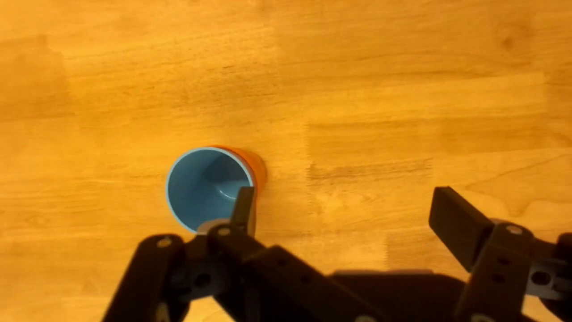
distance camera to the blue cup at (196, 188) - 0.353 m.
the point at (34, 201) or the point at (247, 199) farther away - The point at (34, 201).
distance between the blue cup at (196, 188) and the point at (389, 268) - 0.234 m.
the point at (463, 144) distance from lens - 0.348 m.
